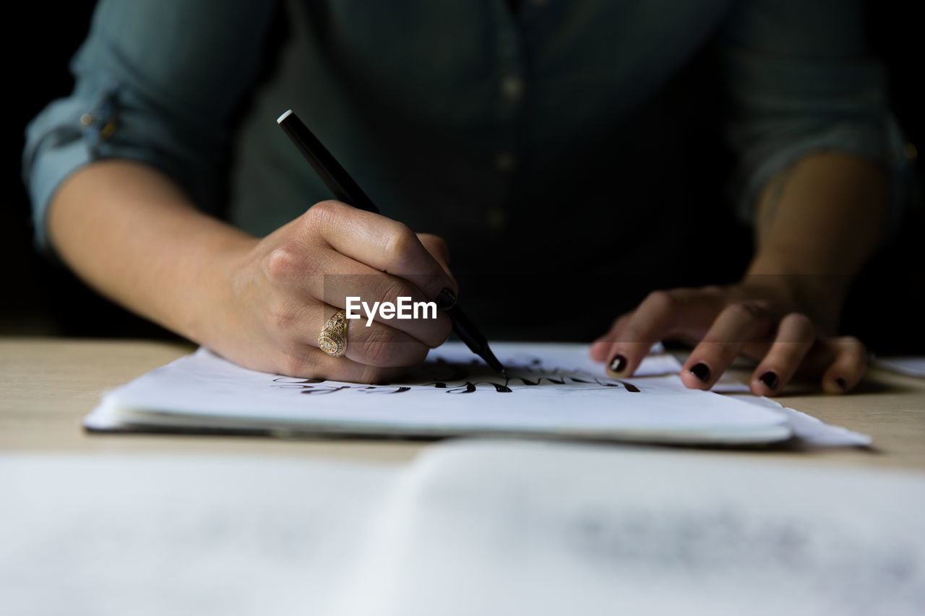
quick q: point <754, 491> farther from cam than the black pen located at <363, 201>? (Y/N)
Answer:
N
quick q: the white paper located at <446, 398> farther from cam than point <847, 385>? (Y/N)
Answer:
N
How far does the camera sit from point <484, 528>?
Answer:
25.0 cm
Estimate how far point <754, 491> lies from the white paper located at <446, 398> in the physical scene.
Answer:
12.4 cm
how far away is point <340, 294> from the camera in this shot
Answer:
37.7 cm
